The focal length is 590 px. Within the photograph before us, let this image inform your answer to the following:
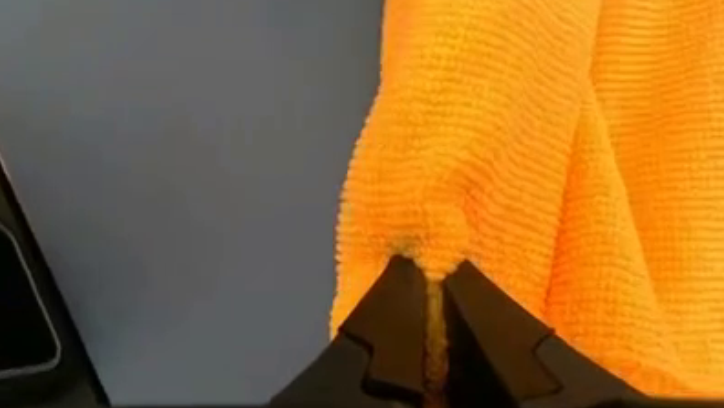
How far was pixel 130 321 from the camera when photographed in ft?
0.514

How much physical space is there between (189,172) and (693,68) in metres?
0.128

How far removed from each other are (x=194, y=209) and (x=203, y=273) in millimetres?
17

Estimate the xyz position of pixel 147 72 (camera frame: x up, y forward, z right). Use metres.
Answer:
(0.038, 0.168, -0.061)

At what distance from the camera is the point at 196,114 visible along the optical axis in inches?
6.37

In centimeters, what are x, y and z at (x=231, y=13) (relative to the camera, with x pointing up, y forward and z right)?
(5.3, 16.4, -3.7)

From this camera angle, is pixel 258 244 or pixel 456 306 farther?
pixel 258 244

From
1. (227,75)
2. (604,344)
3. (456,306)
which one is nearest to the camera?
(456,306)

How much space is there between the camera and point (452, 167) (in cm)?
10.6

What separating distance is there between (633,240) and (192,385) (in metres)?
0.109

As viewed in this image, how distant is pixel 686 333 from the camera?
127 mm

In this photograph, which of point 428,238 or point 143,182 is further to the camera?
point 143,182

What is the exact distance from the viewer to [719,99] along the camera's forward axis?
135mm

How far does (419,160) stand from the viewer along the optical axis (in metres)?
0.106

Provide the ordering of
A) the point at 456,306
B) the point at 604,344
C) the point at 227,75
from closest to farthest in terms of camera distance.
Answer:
the point at 456,306 → the point at 604,344 → the point at 227,75

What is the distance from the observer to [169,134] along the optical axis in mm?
163

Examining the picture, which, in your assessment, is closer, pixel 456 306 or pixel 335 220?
pixel 456 306

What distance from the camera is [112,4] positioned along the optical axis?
17.6cm

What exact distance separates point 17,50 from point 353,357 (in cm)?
16.9

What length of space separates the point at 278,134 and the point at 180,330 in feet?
0.184

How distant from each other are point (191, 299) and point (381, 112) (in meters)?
0.075

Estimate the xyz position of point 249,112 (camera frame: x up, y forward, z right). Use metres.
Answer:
(0.024, 0.158, -0.030)

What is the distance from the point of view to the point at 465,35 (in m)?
0.111
